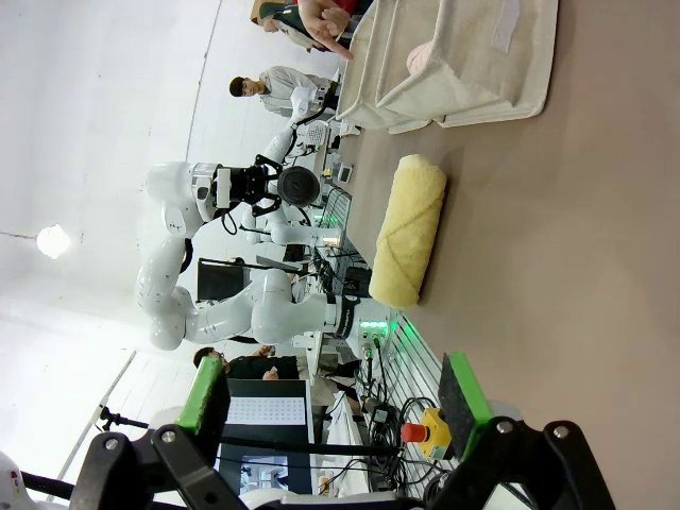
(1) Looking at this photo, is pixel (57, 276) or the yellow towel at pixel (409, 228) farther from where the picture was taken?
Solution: pixel (57, 276)
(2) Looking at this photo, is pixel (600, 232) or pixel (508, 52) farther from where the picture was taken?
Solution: pixel (508, 52)
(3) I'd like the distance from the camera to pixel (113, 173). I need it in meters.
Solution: 3.89 m
